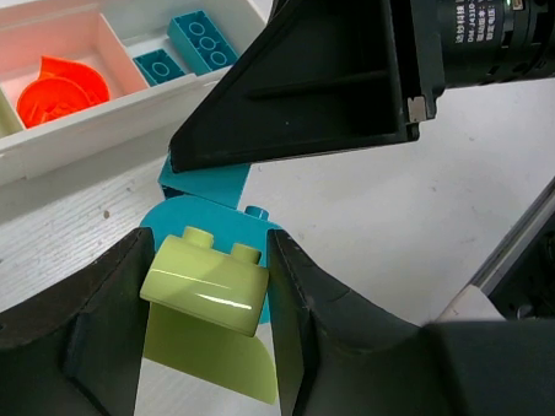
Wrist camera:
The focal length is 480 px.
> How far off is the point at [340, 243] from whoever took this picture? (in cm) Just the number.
37.9
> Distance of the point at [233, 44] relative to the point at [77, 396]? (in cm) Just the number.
35.7
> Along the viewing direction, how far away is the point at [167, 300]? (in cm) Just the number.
12.4
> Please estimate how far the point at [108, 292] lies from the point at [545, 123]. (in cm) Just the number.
58.4
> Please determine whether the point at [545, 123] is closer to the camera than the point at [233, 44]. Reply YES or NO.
NO.
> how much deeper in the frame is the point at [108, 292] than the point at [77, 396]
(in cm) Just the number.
2.2
